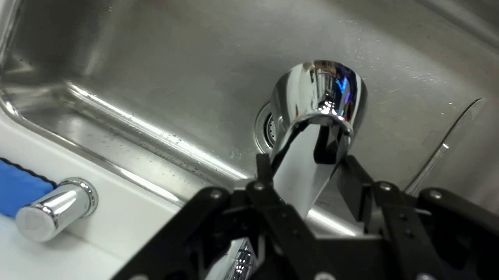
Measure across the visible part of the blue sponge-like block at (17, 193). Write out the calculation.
Physical size ~ 5.8 cm
Opposite edges: (8, 215), (27, 172)
Size in pixels = sqrt((27 - 8)**2 + (215 - 172)**2) = 47 px
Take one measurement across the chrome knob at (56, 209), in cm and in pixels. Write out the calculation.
Physical size ~ 4.2 cm
Opposite edges: (47, 194), (67, 225)
Size in pixels = sqrt((67 - 47)**2 + (225 - 194)**2) = 37 px
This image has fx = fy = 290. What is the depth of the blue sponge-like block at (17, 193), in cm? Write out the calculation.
Distance = focal length * physical size / size in pixels = 290 * 5.8 / 47 = 35.8 cm
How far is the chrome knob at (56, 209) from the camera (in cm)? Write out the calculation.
Distance = focal length * physical size / size in pixels = 290 * 4.2 / 37 = 32.9 cm
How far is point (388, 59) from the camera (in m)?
0.448
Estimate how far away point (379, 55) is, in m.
0.447
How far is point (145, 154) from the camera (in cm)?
42.6
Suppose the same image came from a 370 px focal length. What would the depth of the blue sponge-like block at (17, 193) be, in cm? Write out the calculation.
Distance = focal length * physical size / size in pixels = 370 * 5.8 / 47 = 45.7 cm
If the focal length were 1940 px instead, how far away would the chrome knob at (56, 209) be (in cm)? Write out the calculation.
Distance = focal length * physical size / size in pixels = 1940 * 4.2 / 37 = 220.2 cm
